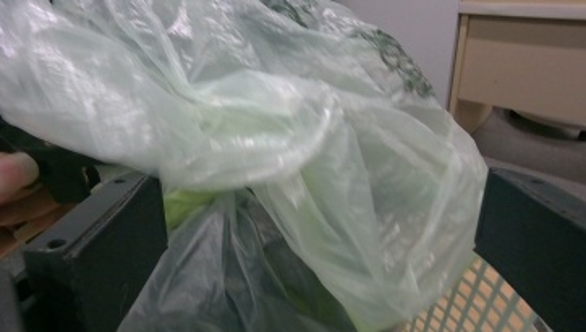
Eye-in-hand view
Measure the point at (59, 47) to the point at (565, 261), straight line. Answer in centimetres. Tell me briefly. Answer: Straight-line distance, the point at (59, 47) to the point at (565, 261): 17.0 centimetres.
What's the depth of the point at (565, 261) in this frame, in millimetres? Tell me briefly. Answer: The camera is separated from the point at (565, 261) by 69 millimetres.
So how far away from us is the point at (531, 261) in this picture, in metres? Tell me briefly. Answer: From where the picture was taken, the point at (531, 261) is about 0.079 metres away.
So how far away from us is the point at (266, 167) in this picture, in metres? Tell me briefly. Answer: In this image, the depth of the point at (266, 167) is roughly 0.114 metres.
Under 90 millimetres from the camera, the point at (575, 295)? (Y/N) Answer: Y.
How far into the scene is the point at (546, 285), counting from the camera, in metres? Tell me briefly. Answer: From where the picture was taken, the point at (546, 285) is about 0.075 metres away.
